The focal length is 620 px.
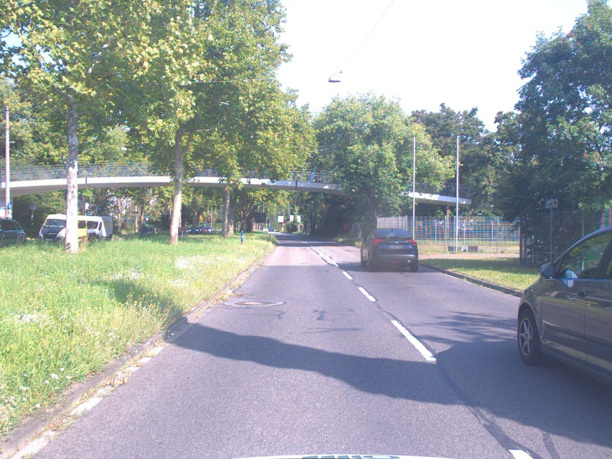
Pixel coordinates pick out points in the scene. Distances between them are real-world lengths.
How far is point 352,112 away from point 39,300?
1854 inches

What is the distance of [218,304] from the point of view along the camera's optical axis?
12476 millimetres

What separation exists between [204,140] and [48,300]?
99.3 ft

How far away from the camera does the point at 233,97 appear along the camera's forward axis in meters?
31.7

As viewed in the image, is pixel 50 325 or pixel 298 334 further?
pixel 298 334

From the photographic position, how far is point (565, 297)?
613 cm

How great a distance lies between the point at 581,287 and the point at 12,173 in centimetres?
6437

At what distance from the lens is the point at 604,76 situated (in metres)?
19.7

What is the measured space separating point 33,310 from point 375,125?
46.2 metres

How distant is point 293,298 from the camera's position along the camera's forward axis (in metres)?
13.5

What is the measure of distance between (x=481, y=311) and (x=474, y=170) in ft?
170

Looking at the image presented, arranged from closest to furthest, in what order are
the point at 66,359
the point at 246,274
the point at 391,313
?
the point at 66,359
the point at 391,313
the point at 246,274

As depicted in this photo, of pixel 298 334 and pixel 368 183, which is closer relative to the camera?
pixel 298 334

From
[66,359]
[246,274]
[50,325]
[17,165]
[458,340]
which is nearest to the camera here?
[66,359]

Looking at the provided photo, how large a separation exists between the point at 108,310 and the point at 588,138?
15.8 metres

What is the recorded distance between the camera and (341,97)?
161 ft

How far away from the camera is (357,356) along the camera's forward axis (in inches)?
289

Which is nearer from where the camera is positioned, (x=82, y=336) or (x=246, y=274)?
(x=82, y=336)

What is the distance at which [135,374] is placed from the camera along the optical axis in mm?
6371

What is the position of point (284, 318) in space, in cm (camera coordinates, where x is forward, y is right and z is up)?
(1056, -36, -144)

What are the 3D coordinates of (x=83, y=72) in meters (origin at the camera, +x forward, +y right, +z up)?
(18.62, -6.65, 4.49)

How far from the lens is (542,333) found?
670cm

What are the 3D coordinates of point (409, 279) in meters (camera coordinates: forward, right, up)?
(18.36, 3.09, -1.42)
